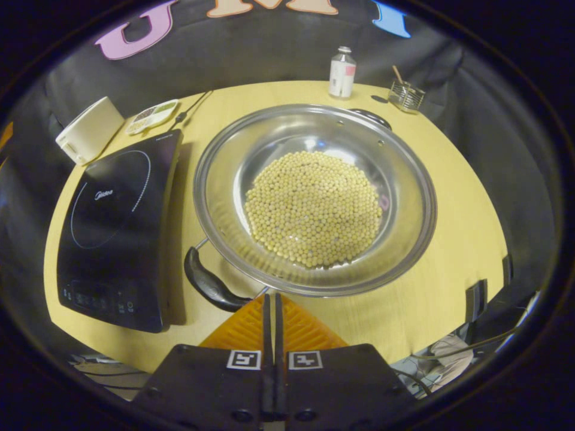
**Question:** In this picture, how far from the camera is the point at column 214, row 164?
[a] 429 mm [b] 208 mm
**Answer:** b

**Question:** The point at column 342, row 129 closer than 430 mm to the lens?
[a] Yes [b] No
**Answer:** a

**Question:** What's the distance to the point at column 138, row 253 from the camera position?
[a] 87 mm [b] 166 mm [c] 317 mm
**Answer:** b

**Question:** From where the camera is, is the point at column 244, row 351 the more distant one compared to the point at column 427, row 274?
[a] Yes [b] No
**Answer:** b

**Question:** Can you tell if the point at column 389, row 94 is closer to the camera than the point at column 330, row 128?
[a] No [b] Yes
**Answer:** a

